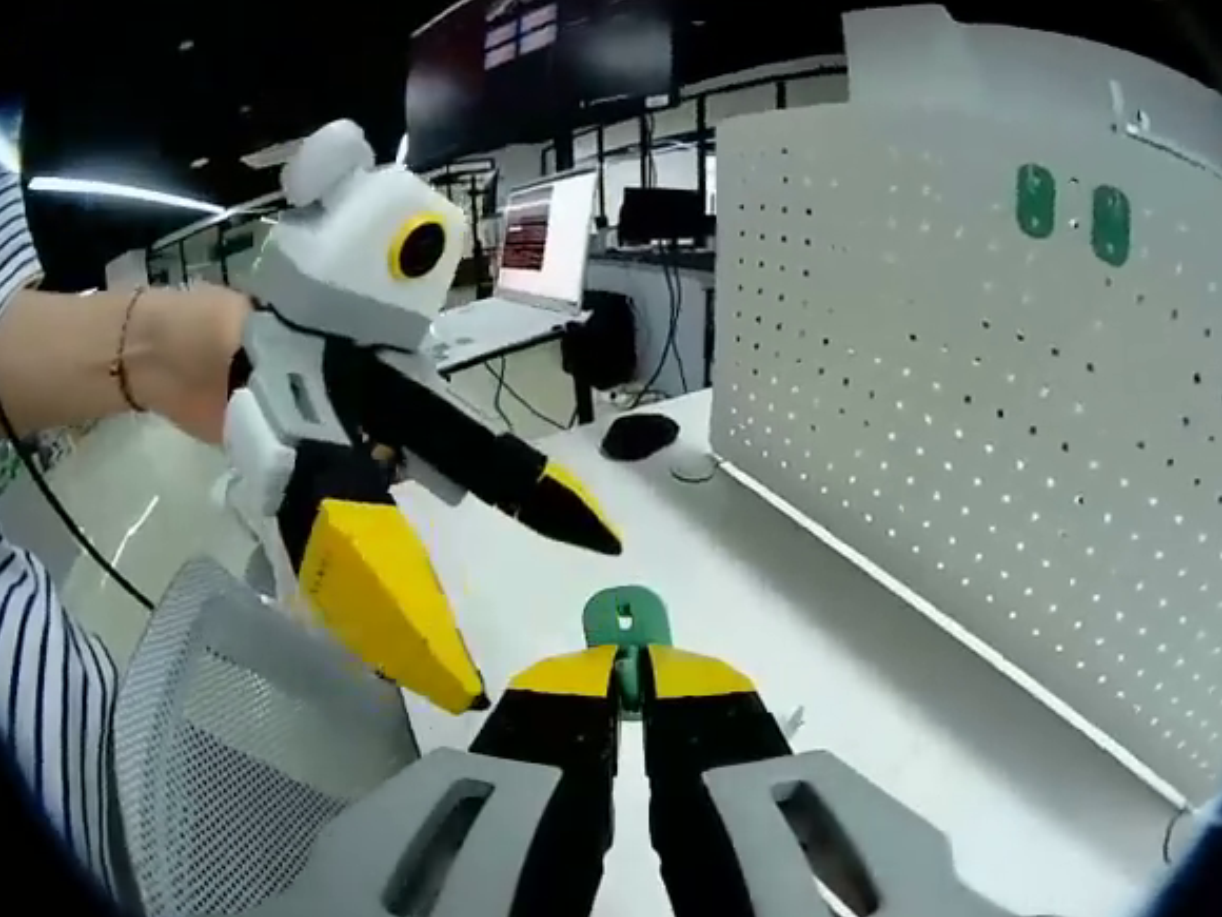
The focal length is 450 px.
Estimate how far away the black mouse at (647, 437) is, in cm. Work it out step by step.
Real size ≈ 8.8 cm
Opposite edges: (603, 437), (675, 437)
Size in the image = 675 - 603 = 72 px
Depth = focal length · real size / size in the image = 450 · 8.8 / 72 = 55.0 cm
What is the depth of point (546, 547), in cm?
39.8
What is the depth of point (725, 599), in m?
0.332
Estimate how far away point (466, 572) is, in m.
0.369
